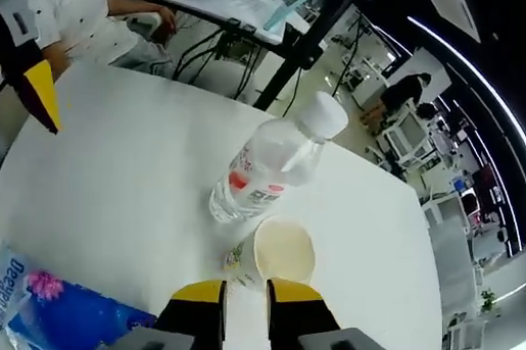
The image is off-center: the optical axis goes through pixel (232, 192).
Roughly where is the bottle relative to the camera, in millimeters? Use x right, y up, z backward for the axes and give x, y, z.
(28, 18, -155)
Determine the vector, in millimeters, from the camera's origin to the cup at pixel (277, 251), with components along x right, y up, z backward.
(31, -58, -176)
